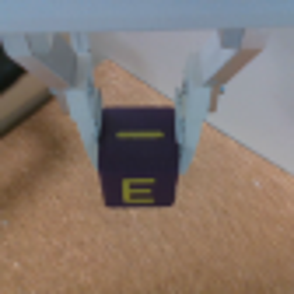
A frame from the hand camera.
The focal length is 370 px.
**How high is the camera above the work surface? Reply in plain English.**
The camera is at 407 mm.

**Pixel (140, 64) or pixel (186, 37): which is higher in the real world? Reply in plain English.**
Pixel (186, 37) is higher.

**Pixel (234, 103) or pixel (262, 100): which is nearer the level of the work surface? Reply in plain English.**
It's pixel (234, 103).

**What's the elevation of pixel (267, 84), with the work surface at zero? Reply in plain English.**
Its height is 114 mm.

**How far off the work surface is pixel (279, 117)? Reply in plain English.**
It's 80 mm up.

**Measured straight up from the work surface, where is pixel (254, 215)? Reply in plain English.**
It's 0 mm up.

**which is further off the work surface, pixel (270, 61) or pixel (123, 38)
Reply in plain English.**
Pixel (270, 61) is higher.

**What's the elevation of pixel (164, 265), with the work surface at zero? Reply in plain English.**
Its height is 0 mm.

